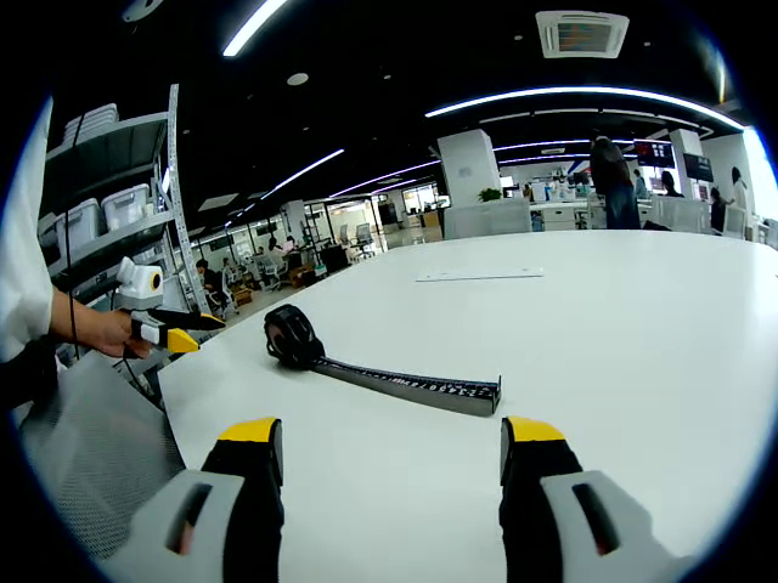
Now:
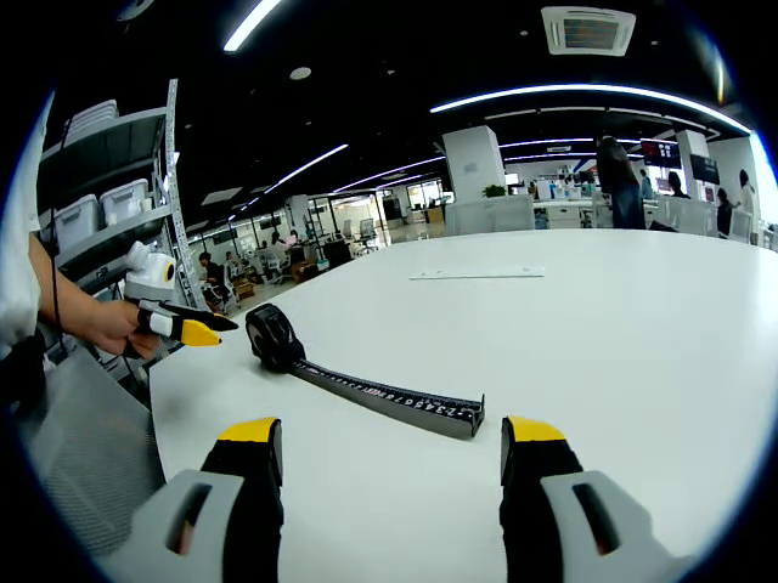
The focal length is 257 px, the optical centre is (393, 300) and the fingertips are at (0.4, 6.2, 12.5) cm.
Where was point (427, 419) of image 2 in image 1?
[449, 401]
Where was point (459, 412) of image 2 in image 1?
[480, 392]
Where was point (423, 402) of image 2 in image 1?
[446, 387]
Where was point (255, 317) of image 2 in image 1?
[277, 317]
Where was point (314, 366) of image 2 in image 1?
[335, 362]
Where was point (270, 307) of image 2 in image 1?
[290, 308]
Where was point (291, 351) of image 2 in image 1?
[311, 349]
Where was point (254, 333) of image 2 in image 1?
[275, 333]
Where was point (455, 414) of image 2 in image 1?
[476, 395]
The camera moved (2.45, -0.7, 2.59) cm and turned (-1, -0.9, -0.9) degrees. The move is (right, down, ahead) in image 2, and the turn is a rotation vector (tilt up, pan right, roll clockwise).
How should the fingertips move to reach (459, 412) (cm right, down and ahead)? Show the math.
In image 1: (480, 392)
Lens distortion: small
Corrected for the turn = (480, 392) rotated by (1, 0.9, 0.9) degrees = (483, 389)
Disparity in x = 483 - 459 = 24 px
Pixels from centre = 483 - 393 = 90 px
Depth = (focal length × move right - pixels from centre × move ahead) / disparity = (257 × 2.45 - 90 × 2.59) / 24 = (629.65 - 233.1) / 24 = 396.55 / 24 = 16.5 cm
Right of the camera ≈ 4.6 cm
Down from the camera ≈ 7.9 cm
From the fingertips = (right, down, depth) - fingertips = (4.6, 7.9, 16.5) - (0.4, 6.2, 12.5) = (4.2, 1.7, 4.0) cm
Is that point where the fingertips would close? no
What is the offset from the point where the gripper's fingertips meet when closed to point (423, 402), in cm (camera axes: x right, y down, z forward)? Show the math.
In image 1: (446, 387)
Lens distortion: small
Corrected for the turn = (446, 387) rotated by (1, 0.9, 0.9) degrees = (449, 383)
Disparity in x = 449 - 423 = 26 px
Pixels from centre = 449 - 393 = 56 px
Depth = (focal length × move right - pixels from centre × move ahead) / disparity = (257 × 2.45 - 56 × 2.59) / 26 = (629.65 - 145.04) / 26 = 484.61 / 26 = 18.6 cm
Right of the camera ≈ 2.3 cm
Down from the camera ≈ 7.9 cm
From the fingertips = (right, down, depth) - fingertips = (2.3, 7.9, 18.6) - (0.4, 6.2, 12.5) = (1.9, 1.7, 6.1) cm
Is that point where the fingertips would close? no
